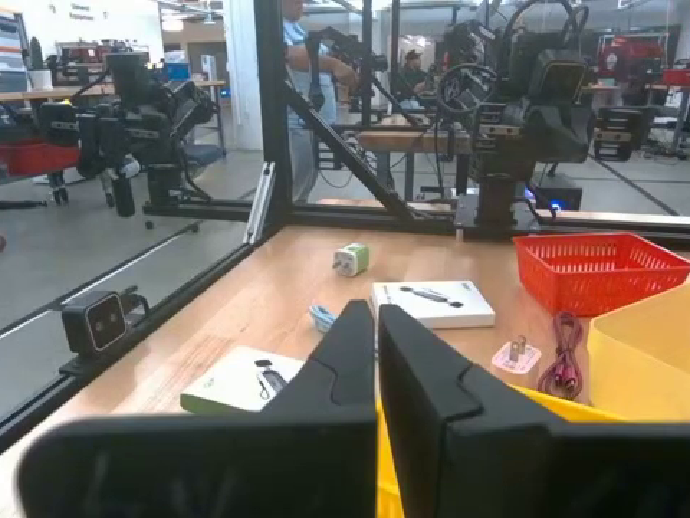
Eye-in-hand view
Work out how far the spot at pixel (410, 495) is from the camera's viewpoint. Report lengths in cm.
Close to 8.1 centimeters.
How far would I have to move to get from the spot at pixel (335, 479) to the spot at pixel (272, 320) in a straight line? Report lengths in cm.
Around 47.3 centimeters.
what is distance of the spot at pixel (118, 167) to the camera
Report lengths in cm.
78.6 centimeters, roughly.
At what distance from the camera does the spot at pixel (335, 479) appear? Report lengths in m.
The spot at pixel (335, 479) sits about 0.038 meters away.
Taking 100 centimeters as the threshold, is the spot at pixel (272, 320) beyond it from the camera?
no
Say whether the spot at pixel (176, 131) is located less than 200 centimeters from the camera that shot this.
yes
